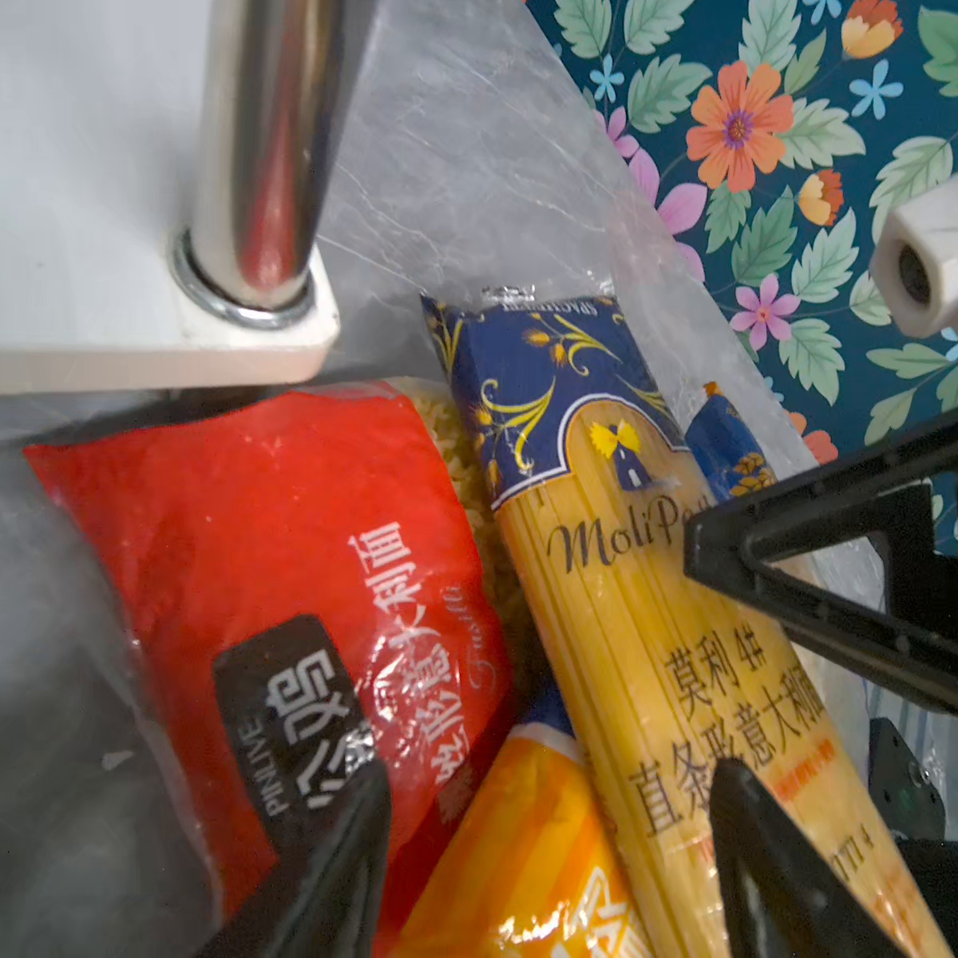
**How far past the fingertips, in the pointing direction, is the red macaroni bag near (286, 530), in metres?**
0.049 m.

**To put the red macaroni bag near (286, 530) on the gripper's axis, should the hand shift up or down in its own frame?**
Up.

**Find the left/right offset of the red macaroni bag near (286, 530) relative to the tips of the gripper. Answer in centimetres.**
Left by 6.3 cm.

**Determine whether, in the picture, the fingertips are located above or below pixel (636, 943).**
Above.

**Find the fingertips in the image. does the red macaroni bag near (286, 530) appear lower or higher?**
Higher.

